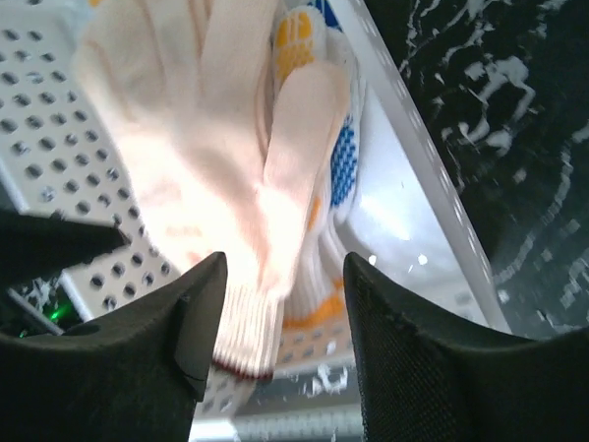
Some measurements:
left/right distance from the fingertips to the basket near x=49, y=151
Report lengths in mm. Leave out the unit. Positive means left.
+148
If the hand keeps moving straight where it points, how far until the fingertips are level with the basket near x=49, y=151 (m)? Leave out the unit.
0.099
